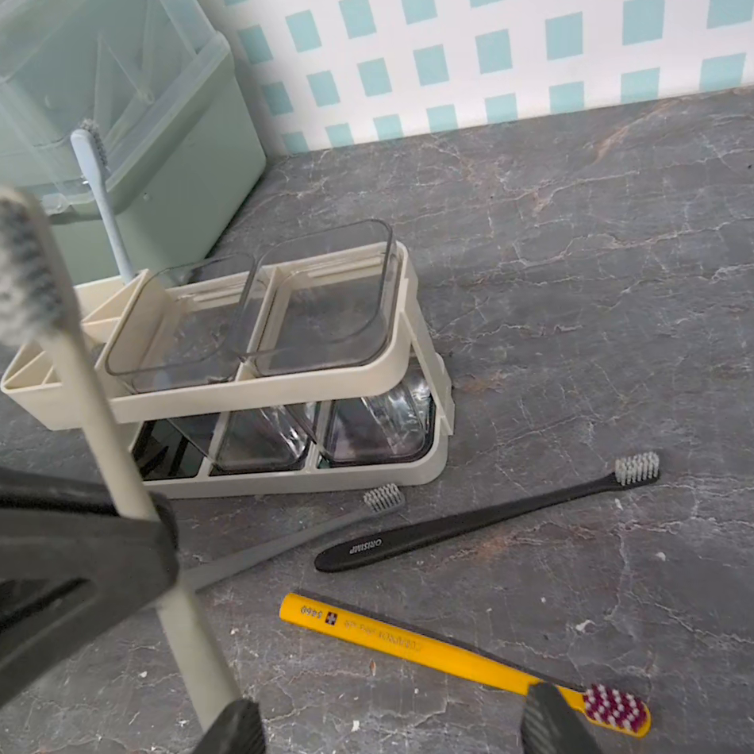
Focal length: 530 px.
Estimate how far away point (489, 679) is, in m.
0.240
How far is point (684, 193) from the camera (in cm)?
36.9
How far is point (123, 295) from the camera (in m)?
0.312
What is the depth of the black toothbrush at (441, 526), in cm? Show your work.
Physical size ≈ 18.5 cm
Edges: (314, 564), (659, 463)
Apparent size = √((659 - 314)² + (564 - 463)²) = 359 px
Depth = focal length · physical size / apparent size = 530 · 18.5 / 359 = 27.3 cm
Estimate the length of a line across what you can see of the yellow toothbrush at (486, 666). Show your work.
Physical size ≈ 17.9 cm
Edges: (284, 599), (650, 721)
Apparent size = √((650 - 284)² + (721 - 599)²) = 386 px
